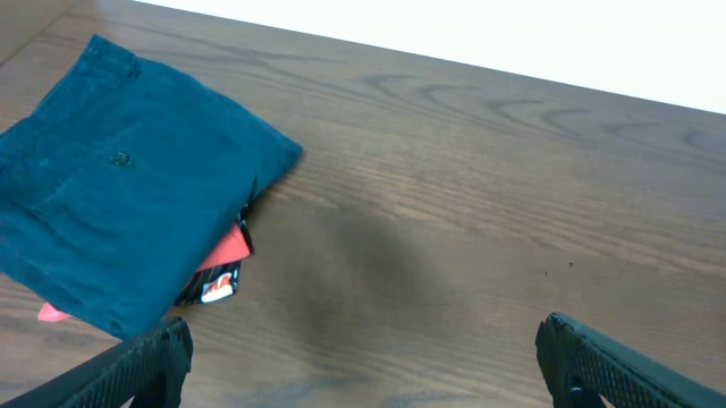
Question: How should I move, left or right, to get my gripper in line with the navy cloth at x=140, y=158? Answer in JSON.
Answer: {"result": "left"}

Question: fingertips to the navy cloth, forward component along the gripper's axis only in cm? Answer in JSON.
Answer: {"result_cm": 25.4}

